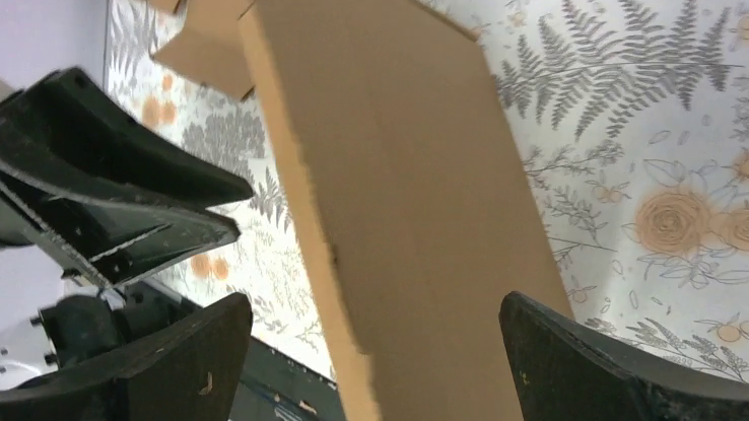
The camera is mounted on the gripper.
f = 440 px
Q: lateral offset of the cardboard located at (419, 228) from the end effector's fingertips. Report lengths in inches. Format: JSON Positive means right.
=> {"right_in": 0.7}
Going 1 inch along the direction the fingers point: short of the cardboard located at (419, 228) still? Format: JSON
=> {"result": true}
